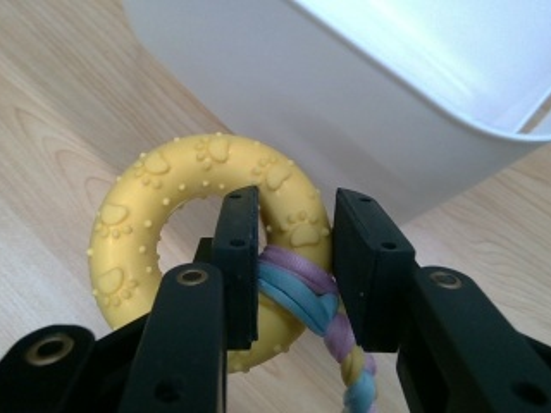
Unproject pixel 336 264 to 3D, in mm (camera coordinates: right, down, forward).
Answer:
(16, 15, 101)

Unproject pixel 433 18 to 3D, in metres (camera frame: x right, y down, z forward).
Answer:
(0.115, -0.138, 0.276)

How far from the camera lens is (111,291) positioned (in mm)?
95

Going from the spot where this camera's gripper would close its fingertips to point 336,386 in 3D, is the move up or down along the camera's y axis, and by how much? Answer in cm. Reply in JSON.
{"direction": "down", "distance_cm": 9.9}

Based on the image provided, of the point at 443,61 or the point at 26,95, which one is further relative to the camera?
the point at 443,61

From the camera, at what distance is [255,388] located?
215 mm

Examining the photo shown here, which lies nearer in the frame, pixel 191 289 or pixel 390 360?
pixel 191 289

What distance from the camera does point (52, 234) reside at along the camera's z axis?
230 millimetres

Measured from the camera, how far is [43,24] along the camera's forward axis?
0.28 m

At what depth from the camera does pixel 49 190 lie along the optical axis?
0.784 ft

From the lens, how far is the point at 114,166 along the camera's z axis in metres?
0.25

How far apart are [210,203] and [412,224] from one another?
5.38 inches

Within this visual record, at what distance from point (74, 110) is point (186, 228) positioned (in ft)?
0.39

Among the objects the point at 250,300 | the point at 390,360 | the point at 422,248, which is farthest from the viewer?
the point at 422,248

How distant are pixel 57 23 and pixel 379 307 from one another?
319mm

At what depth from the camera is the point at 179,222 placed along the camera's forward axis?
24.1 centimetres

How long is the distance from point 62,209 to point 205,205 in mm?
91

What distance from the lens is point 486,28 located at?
25.6 cm

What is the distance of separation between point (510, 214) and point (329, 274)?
22.5 centimetres

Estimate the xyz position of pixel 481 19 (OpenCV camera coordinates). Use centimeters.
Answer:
(13.9, -12.6, 25.5)

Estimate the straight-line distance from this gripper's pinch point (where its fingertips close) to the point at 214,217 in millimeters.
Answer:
140

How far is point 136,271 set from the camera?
0.318ft

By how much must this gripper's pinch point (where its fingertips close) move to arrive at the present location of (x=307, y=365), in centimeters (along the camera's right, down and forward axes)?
(1.3, 8.8, 10.9)

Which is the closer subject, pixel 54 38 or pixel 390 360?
pixel 390 360

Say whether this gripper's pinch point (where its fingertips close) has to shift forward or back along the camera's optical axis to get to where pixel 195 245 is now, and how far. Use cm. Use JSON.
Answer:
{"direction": "forward", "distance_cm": 12.5}

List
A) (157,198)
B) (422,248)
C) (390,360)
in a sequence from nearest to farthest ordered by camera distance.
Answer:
(157,198) < (390,360) < (422,248)

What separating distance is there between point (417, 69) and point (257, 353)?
0.880 ft
